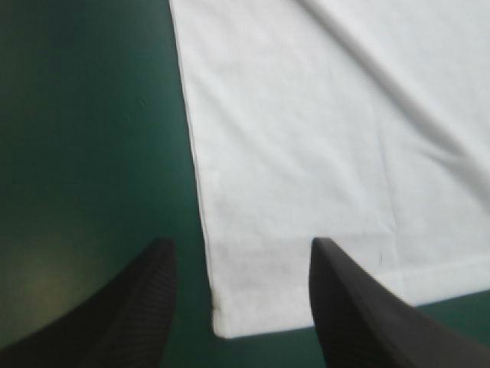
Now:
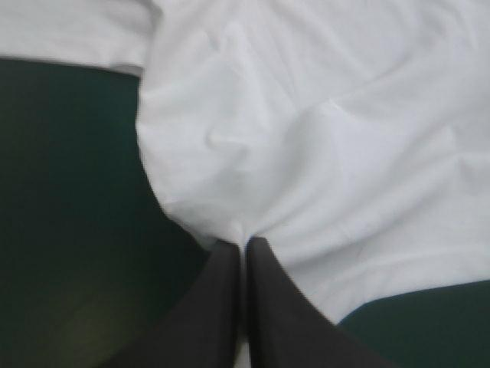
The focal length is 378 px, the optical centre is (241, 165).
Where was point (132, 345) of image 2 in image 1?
on the gripper
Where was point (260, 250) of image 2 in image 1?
on the gripper
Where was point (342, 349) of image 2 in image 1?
on the gripper
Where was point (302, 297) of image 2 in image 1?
on the gripper
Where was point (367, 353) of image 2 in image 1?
on the gripper
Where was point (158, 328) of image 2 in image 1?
on the gripper
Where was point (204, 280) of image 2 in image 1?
on the gripper
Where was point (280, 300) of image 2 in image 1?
on the gripper
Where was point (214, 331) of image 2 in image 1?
on the gripper
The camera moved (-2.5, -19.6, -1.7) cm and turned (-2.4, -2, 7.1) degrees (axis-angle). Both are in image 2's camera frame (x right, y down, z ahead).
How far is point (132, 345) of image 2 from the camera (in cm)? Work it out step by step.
In image 1: it moves with the camera, so can't triangulate
Depth: about 6.3 cm
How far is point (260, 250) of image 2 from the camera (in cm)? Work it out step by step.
In image 1: it moves with the camera, so can't triangulate
Depth: about 10.5 cm
